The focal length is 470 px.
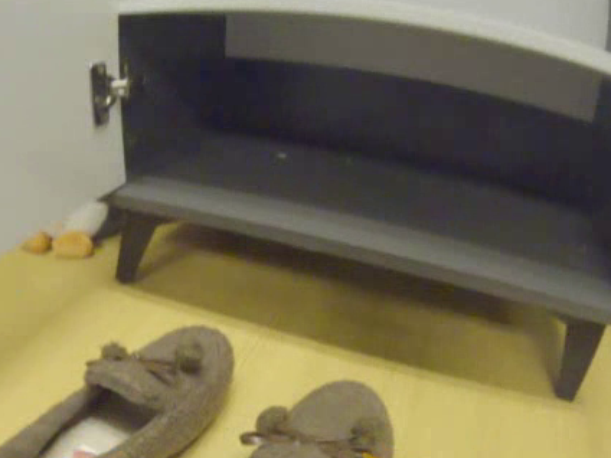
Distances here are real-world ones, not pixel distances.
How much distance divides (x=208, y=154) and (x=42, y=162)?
0.236 metres

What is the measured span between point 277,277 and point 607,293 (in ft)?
1.115

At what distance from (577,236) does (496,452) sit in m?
0.254

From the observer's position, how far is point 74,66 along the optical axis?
0.313 m

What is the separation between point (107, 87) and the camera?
1.163 ft

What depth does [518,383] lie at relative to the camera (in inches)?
14.88

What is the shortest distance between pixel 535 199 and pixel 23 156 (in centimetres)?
52.2

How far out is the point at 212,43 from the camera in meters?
0.553

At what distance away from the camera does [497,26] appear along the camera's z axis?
0.257 m

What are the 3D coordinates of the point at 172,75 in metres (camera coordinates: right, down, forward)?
(-0.139, -0.197, 0.473)

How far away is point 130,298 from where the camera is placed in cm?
44.5

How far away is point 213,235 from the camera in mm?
579

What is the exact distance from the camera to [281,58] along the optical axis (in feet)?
1.924

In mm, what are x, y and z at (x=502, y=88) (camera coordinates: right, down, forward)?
(249, -202, 516)

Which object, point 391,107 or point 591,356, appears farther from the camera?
point 391,107

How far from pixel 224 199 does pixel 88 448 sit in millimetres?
259

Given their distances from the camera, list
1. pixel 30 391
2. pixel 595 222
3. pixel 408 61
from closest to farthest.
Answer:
1. pixel 30 391
2. pixel 595 222
3. pixel 408 61

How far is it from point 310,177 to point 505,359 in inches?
11.21

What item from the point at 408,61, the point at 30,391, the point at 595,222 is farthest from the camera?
the point at 408,61

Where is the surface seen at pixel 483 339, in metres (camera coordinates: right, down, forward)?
(0.186, 0.120, 0.437)

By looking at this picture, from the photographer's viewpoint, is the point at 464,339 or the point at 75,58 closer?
the point at 75,58

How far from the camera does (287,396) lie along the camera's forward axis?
34.1 cm

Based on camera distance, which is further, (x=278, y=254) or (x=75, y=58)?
(x=278, y=254)
